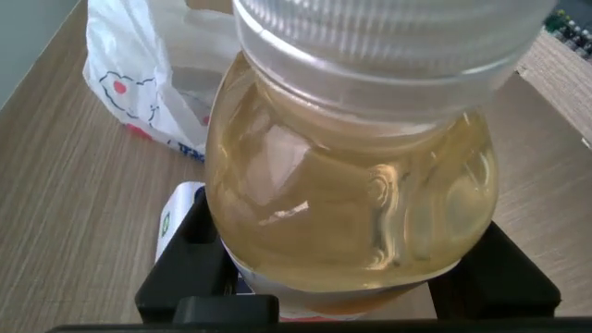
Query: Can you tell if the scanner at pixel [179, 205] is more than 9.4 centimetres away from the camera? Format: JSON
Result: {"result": true}
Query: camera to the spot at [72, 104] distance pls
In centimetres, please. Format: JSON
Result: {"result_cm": 28.8}
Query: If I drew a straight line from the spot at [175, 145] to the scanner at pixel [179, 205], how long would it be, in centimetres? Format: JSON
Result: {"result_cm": 9.9}
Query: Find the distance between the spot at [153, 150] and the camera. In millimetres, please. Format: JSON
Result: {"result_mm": 301}
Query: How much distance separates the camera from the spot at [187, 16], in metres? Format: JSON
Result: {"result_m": 0.368}
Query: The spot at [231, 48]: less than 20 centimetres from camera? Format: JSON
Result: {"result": false}
